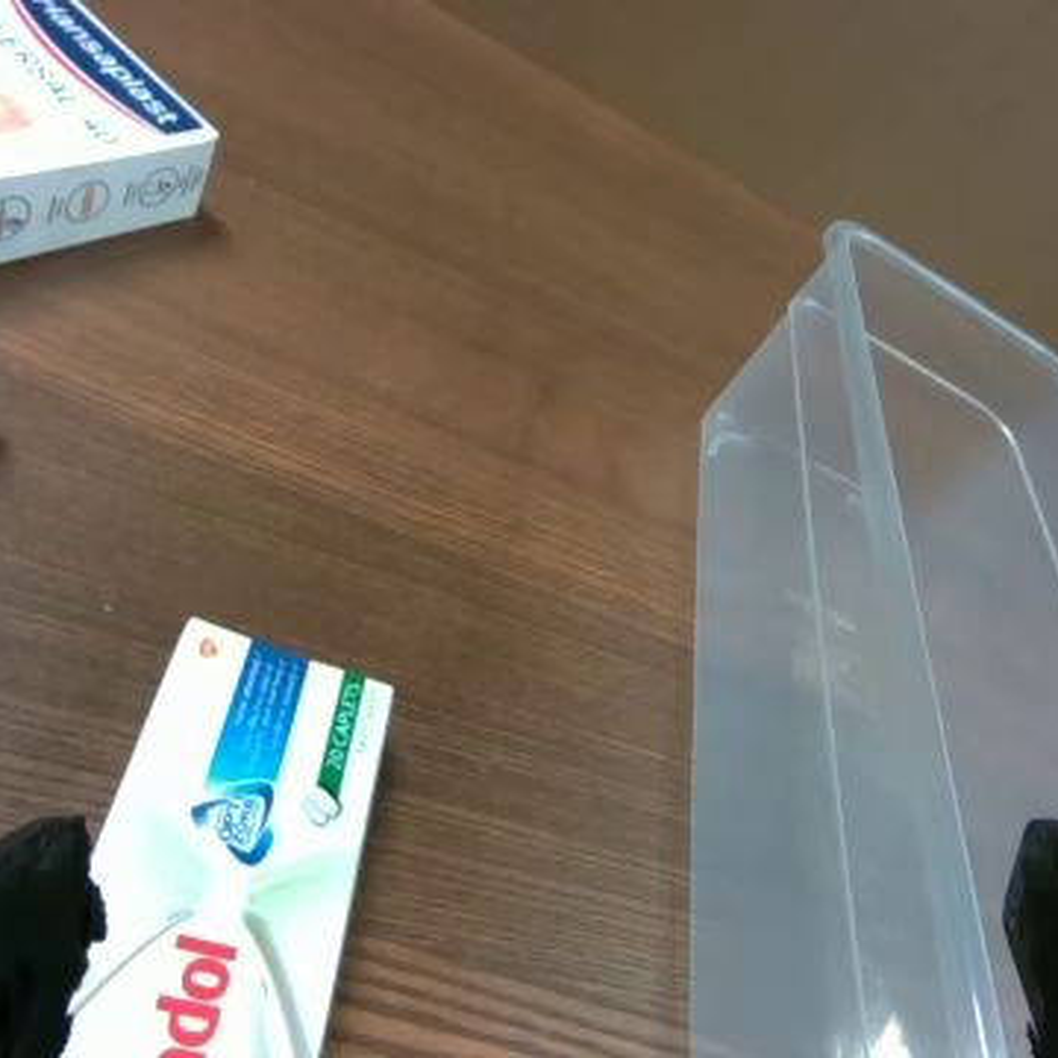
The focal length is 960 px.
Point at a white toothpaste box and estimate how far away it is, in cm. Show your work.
Position in the image: (224, 856)
Edge pixels: (101, 832), (355, 884)
Apparent span = sqrt((355 - 101)**2 + (884 - 832)**2) = 259 px
Actual span ~ 5.1 cm
Distance from the camera = focal length * actual span / apparent span = 960 * 5.1 / 259 = 18.9 cm
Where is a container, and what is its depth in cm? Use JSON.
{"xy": [891, 515], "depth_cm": 24.5}
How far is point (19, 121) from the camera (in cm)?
26.3
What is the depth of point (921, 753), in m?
0.201
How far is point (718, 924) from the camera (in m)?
0.250
